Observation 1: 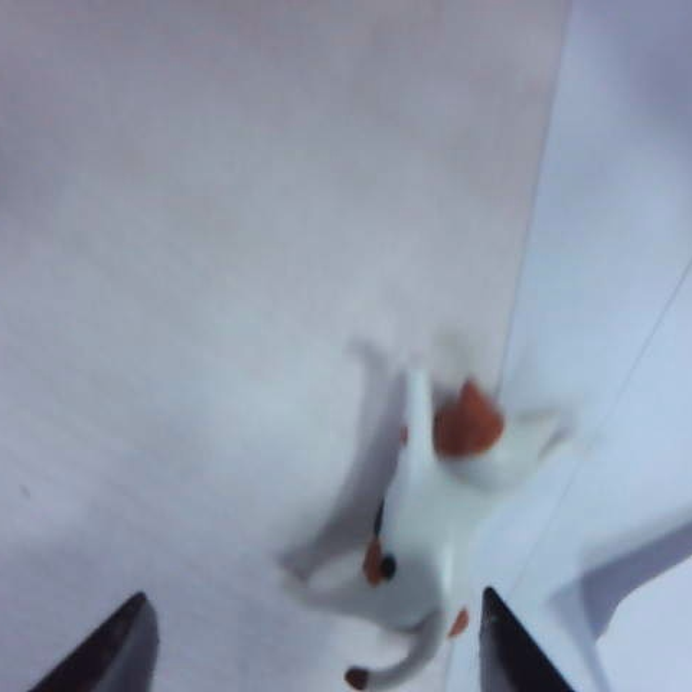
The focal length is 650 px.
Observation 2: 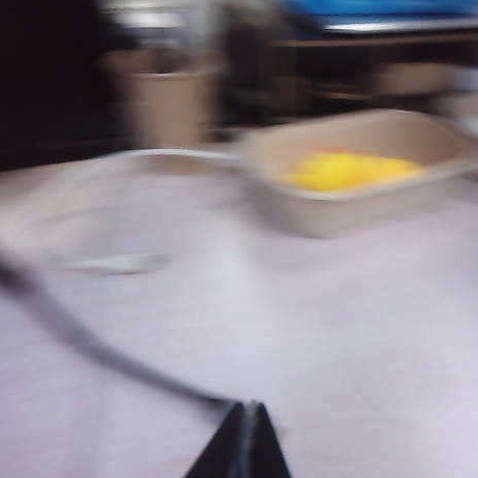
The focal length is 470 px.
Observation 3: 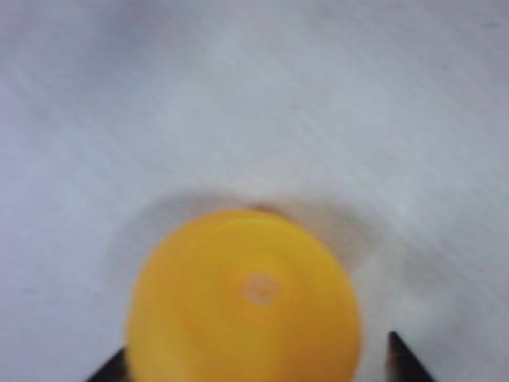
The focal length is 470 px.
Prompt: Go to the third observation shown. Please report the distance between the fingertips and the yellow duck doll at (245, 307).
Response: The yellow duck doll at (245, 307) is 0.5 in away.

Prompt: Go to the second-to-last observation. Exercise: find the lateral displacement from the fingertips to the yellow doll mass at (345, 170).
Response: Probably 1.7 in right.

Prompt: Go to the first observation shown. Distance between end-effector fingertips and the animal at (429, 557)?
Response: It measures 1.1 in.

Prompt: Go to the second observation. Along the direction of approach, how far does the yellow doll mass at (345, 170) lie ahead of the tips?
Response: The yellow doll mass at (345, 170): 11.0 in.

